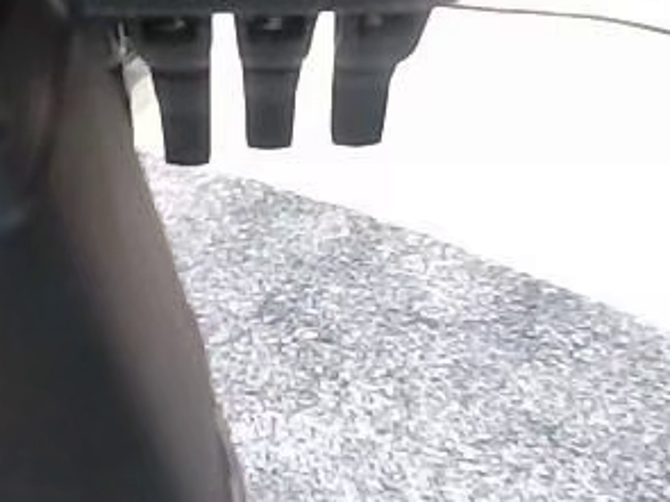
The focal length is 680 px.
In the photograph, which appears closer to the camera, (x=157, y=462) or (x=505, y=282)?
(x=157, y=462)

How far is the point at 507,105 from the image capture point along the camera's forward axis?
0.678m

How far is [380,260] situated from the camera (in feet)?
1.840

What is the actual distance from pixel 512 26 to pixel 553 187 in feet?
0.789

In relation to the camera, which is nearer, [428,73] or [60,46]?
[60,46]

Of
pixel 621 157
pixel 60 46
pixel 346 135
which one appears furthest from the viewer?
pixel 621 157

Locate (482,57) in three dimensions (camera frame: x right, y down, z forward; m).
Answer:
(0.145, -0.197, 0.727)

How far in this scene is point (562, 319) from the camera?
530mm

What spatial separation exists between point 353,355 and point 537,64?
1.254 ft

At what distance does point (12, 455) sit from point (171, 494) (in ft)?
0.069

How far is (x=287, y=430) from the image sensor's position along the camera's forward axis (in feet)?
1.533

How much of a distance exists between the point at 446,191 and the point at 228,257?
0.636 ft

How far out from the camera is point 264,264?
558mm

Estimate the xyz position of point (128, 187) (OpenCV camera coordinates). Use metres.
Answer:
(-0.021, -0.007, 0.069)

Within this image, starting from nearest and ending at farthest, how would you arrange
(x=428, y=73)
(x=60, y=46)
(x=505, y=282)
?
(x=60, y=46) → (x=505, y=282) → (x=428, y=73)

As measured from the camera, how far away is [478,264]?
0.559 m

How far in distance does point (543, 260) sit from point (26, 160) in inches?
21.30

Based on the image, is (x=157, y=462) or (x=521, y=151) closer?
(x=157, y=462)

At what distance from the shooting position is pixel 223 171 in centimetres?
62.8

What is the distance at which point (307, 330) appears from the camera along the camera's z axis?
1.696 ft

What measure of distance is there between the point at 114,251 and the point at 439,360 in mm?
456

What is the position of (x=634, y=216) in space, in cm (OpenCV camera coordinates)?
(22.7, -2.8, 59.0)

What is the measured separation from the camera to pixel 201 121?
0.138 metres
